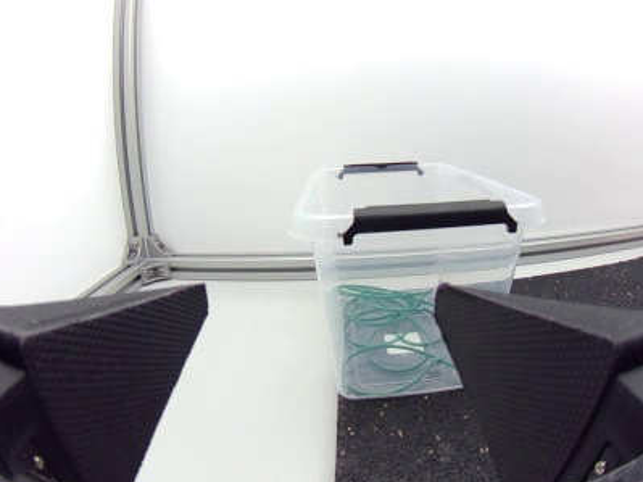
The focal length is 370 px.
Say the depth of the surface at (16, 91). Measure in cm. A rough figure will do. roughly 31 cm
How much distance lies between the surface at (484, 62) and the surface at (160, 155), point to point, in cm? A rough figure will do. roughly 61 cm
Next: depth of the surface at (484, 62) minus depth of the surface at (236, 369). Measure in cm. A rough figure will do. roughly 16 cm
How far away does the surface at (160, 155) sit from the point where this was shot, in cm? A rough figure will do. roughly 62 cm
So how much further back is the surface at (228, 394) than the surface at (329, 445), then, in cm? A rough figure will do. roughly 7 cm
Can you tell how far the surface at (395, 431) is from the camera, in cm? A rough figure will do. roughly 27 cm
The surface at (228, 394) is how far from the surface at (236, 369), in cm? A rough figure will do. roughly 4 cm
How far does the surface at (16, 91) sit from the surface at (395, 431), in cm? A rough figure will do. roughly 56 cm
